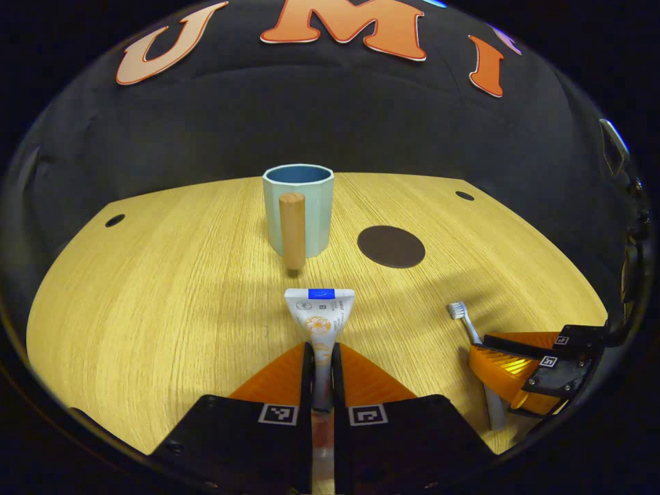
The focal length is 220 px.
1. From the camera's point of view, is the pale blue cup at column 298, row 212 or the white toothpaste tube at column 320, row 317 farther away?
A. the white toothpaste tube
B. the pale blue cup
B
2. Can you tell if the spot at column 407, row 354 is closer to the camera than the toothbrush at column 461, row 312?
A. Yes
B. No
A
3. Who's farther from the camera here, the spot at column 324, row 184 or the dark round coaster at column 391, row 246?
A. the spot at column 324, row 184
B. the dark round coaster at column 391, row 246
B
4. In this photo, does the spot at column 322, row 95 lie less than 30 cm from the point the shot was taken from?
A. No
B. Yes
A
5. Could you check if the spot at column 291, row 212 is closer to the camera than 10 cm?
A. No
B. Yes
A
